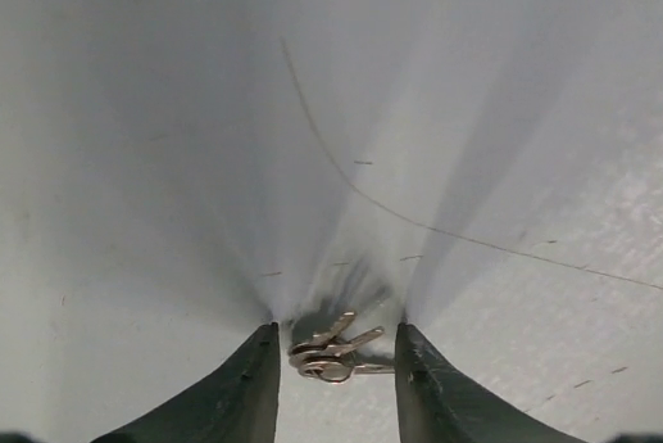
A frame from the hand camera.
Input: Give the depth of the key at pixel <339, 351> relative to the camera. Roughly is fine. Write numbers in words.
Output: sixteen centimetres
